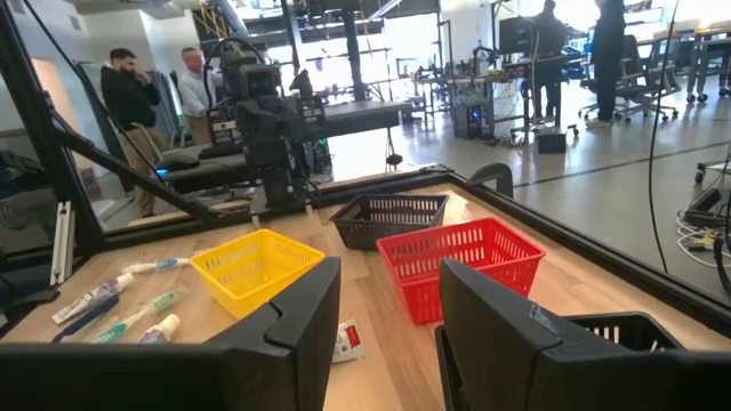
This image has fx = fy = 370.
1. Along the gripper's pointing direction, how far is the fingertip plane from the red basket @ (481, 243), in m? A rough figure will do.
Around 0.32m.
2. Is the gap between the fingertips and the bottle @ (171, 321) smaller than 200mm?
No.
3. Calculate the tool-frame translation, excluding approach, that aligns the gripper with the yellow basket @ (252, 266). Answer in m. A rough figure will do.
0.16m to the left, 0.20m down.
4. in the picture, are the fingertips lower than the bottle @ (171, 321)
No.
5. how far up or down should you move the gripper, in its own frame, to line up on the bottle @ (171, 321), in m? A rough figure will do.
0.21m down.
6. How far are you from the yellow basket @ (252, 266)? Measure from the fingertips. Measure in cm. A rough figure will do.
Around 44cm.
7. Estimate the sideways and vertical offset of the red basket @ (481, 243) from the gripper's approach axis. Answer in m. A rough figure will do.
0.14m to the right, 0.15m down.
